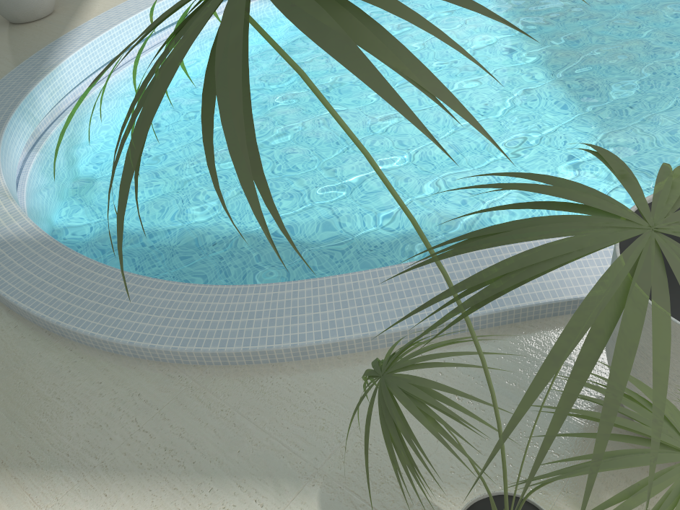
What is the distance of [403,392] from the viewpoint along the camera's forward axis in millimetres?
1295

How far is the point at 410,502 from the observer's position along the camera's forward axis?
75.2 inches

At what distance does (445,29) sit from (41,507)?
14.3ft

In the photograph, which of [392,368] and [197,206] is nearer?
[392,368]

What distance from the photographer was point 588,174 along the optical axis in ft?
11.2

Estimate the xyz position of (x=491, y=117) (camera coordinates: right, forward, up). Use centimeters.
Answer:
(95, 399, 86)

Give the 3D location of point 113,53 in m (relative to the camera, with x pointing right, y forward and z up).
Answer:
(-1.81, 5.11, 1.61)

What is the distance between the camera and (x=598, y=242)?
0.63 meters

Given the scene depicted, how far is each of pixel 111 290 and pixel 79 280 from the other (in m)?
0.18

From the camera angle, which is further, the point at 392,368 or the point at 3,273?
the point at 3,273

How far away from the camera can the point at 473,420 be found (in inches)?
82.4

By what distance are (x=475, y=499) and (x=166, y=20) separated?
199 inches

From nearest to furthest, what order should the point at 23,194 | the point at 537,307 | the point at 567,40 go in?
the point at 537,307, the point at 23,194, the point at 567,40

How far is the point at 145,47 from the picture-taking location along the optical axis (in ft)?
18.1

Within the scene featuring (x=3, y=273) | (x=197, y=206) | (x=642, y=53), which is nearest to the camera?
(x=3, y=273)

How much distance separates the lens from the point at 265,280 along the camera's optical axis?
311 centimetres

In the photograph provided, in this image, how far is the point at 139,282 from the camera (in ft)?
8.83

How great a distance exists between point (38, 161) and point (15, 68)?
0.91m

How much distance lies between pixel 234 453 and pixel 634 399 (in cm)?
135

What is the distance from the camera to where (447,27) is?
5.10 meters

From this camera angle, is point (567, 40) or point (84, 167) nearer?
point (84, 167)

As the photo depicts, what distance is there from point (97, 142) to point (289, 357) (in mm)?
2737

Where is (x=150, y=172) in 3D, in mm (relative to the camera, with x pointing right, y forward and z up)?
(-1181, 3992, 518)
